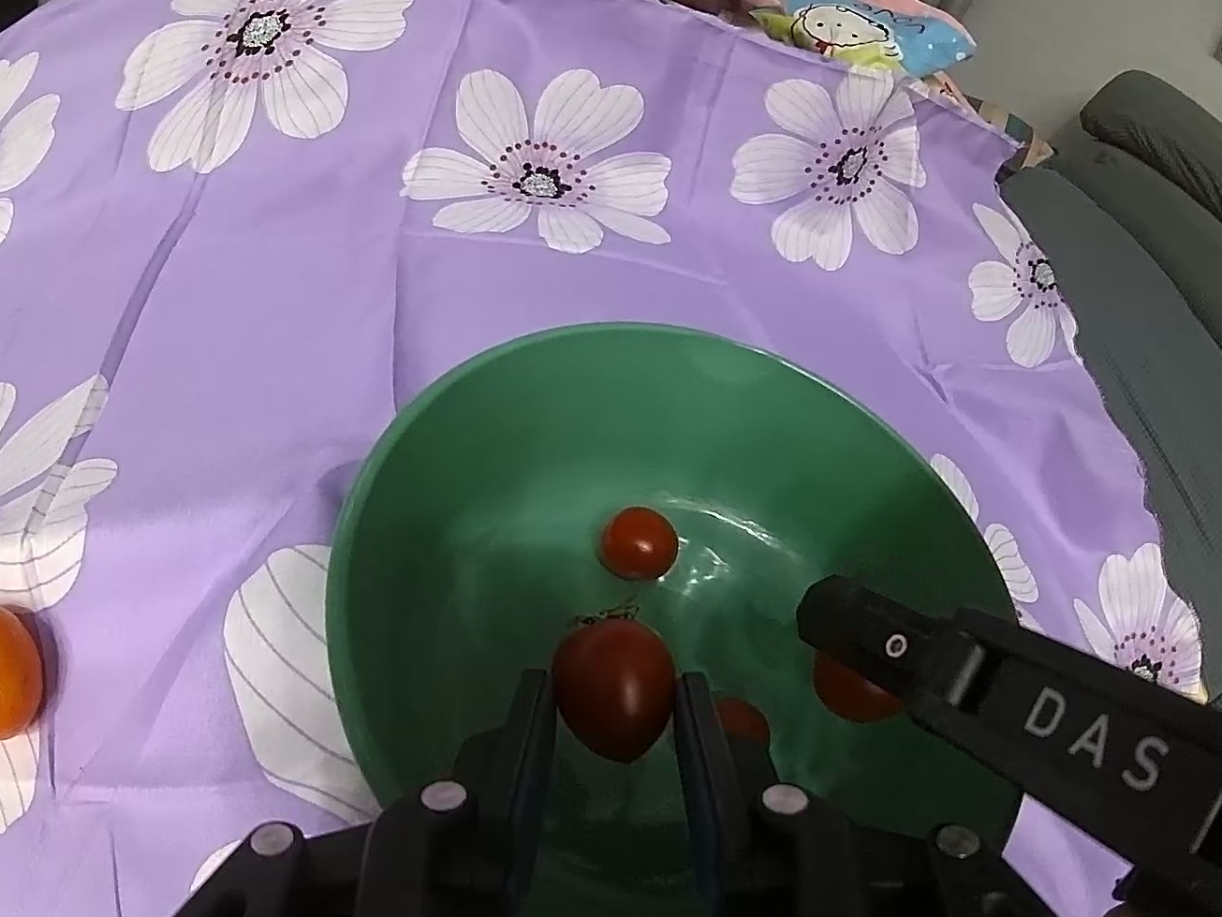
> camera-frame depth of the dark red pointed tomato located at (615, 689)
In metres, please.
approximately 0.114 metres
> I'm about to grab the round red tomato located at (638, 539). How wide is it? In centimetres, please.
approximately 2.9 centimetres
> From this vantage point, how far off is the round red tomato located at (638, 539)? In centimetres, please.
approximately 20.9 centimetres
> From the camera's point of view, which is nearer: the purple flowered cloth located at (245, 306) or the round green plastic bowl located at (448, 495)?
the round green plastic bowl
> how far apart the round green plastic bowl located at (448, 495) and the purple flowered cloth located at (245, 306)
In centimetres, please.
approximately 19.6 centimetres
